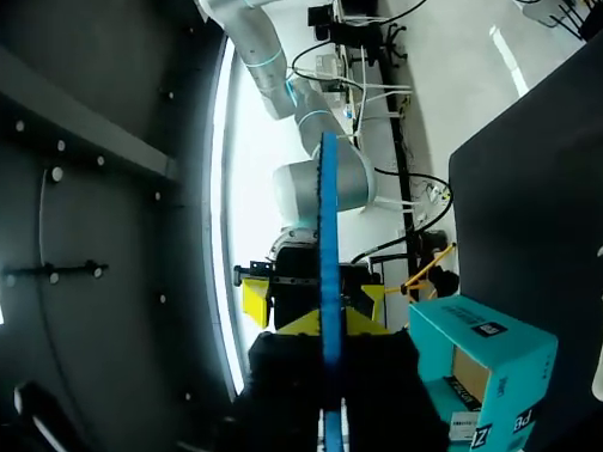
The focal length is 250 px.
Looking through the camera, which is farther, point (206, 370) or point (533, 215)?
point (206, 370)

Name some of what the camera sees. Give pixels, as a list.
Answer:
- insole (329, 248)
- teal box (482, 373)

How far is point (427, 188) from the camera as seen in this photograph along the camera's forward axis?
2.469 metres

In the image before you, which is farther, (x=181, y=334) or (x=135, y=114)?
(x=181, y=334)

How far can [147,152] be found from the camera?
7.828ft

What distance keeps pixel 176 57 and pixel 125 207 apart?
2489mm

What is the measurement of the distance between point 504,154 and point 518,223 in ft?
0.450

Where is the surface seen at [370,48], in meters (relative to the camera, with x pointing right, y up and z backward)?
(0.798, 2.259, -2.526)

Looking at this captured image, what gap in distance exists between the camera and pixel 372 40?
95.24 inches

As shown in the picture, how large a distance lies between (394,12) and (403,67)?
87.8 cm

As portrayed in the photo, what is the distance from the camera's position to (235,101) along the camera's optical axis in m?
3.391

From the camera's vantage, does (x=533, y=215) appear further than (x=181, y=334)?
No

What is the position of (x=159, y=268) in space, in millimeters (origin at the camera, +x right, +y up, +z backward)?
(-1930, -578, -2986)

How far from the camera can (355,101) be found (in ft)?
8.836

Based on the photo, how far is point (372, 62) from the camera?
8.789 ft

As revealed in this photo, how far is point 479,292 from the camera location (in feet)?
1.597

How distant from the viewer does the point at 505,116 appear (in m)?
0.324

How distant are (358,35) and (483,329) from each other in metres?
3.266
